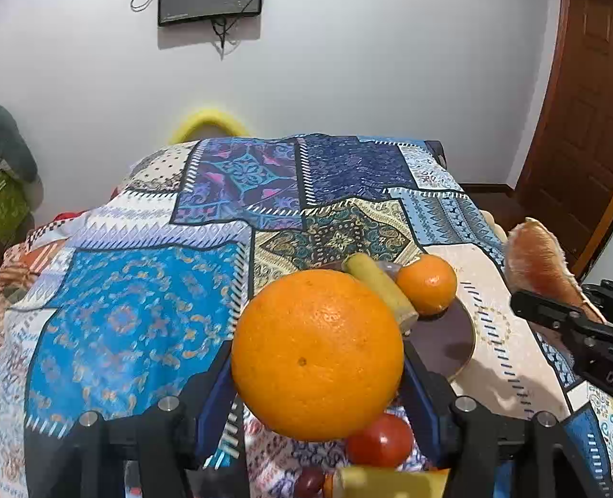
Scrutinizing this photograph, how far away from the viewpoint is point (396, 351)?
0.09 metres

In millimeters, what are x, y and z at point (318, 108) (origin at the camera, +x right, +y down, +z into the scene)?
(51, -640, 1230)

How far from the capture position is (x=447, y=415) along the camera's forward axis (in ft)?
0.21

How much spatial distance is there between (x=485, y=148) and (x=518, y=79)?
0.57 metres

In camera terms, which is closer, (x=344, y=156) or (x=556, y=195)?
(x=344, y=156)

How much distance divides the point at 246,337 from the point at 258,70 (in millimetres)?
1242

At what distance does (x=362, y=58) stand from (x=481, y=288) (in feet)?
3.96

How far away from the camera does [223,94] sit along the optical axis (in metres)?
1.07

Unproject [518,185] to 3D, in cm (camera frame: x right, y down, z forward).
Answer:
(158.3, -51.0, 176.1)

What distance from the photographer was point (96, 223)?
1.138 ft

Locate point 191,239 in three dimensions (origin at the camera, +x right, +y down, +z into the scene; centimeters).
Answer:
(-15.1, -1.4, 36.6)

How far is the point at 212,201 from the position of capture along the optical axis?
409 mm

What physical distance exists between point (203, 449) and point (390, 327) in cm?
7.0

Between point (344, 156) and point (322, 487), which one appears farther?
point (344, 156)

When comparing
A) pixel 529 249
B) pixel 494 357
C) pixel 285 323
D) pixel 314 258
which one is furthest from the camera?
pixel 314 258

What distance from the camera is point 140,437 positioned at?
55 mm

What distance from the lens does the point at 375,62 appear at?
113.4 cm

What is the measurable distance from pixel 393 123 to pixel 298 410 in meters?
1.53

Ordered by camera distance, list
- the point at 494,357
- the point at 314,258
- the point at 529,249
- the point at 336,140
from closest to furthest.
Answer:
1. the point at 529,249
2. the point at 494,357
3. the point at 314,258
4. the point at 336,140

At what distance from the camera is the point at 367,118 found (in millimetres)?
1320

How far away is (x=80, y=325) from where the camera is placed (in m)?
0.21

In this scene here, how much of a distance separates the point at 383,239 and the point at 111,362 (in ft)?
1.18

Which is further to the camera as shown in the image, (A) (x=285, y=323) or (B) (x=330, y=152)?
(B) (x=330, y=152)
